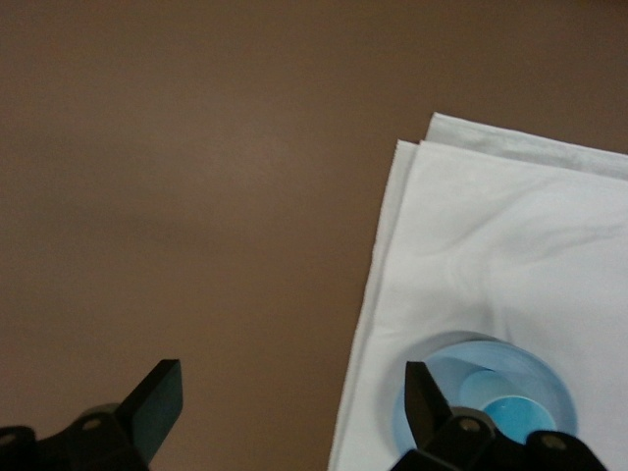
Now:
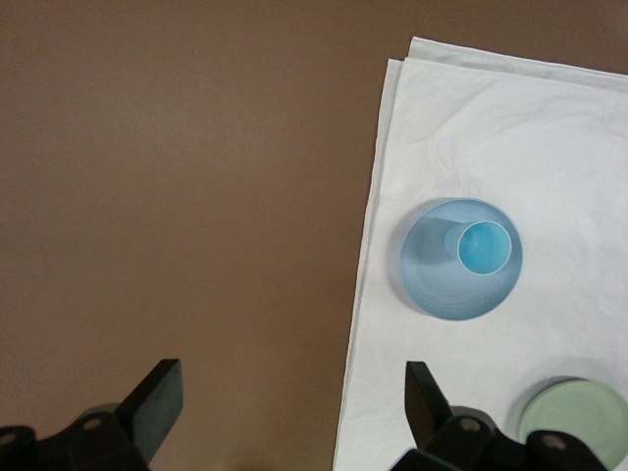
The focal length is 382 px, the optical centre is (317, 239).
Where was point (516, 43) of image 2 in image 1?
[588, 128]
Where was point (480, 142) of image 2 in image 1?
[523, 262]
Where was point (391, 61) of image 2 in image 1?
[401, 143]
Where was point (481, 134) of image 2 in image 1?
[525, 251]
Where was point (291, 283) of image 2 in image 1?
[254, 413]
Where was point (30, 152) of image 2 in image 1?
out of view
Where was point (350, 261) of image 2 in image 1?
[330, 397]
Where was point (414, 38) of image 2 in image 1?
[436, 115]
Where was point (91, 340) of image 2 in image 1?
hidden
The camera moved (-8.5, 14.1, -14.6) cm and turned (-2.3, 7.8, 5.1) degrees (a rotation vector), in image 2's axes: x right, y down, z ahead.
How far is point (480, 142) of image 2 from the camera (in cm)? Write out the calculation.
Match in image 1: (523, 262)
Lens distortion: small
Corrected for the turn = (523, 262) rotated by (2.3, -7.8, -5.1) degrees = (461, 231)
Shift in y = 231 - 142 = 89 px
Pixels from centre = 231 - 239 = -8 px
Depth = (focal length * move down - pixels from centre * move ahead) / shift = (382 * 14.1 - (-8) * (-14.6)) / 89 = (5386.2 - 116.8) / 89 = 5269.4 / 89 = 59.2 cm
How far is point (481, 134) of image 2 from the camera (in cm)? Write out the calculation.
Match in image 1: (525, 251)
Lens distortion: small
Corrected for the turn = (525, 251) rotated by (2.3, -7.8, -5.1) degrees = (462, 220)
Shift in y = 220 - 134 = 86 px
Pixels from centre = 220 - 239 = -19 px
Depth = (focal length * move down - pixels from centre * move ahead) / shift = (382 * 14.1 - (-19) * (-14.6)) / 86 = (5386.2 - 277.4) / 86 = 5108.8 / 86 = 59.4 cm
